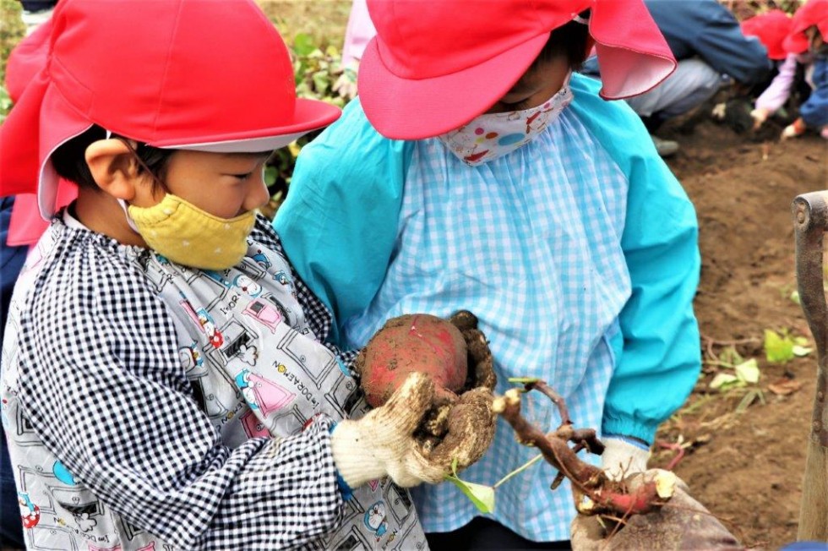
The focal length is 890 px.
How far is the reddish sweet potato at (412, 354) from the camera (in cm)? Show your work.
Opposite edges: (357, 360), (467, 360)
Physical size ~ 21.4 cm
Apparent size = 467 - 357 = 110 px
Distance = focal length * physical size / apparent size = 890 * 21.4 / 110 = 173.1 cm
